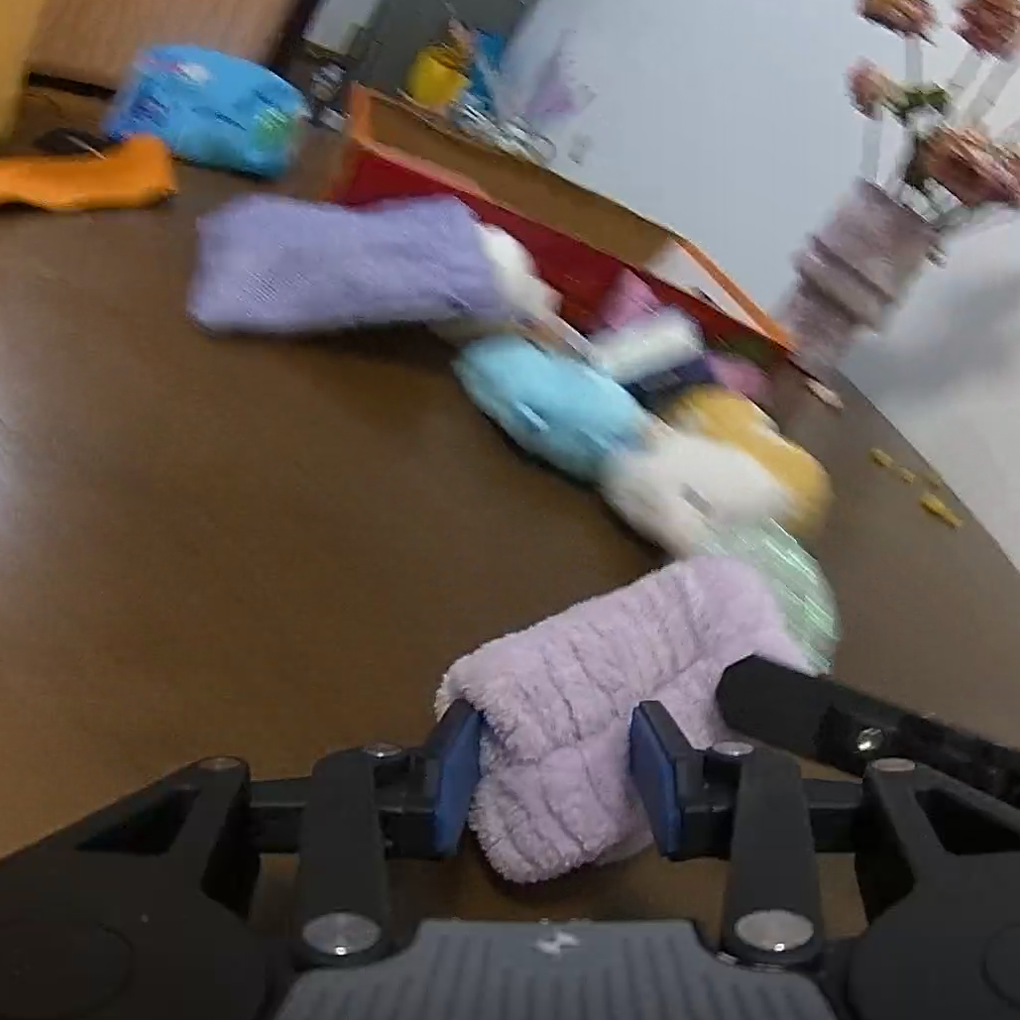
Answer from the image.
Is the white plush near <676, 489> too wide relative to a 10 centimeters gripper opening? no
Toward which side of the image, left or right, must the white plush near <676, 489> move to be horizontally centred? left
In camera terms, the target is the white plush near <676, 489>: what left/right, up/down and forward/back move should the light blue plush near <566, 412> make to get there? right by 4.6 centimeters, down by 3.3 centimeters and back by 0.8 centimeters
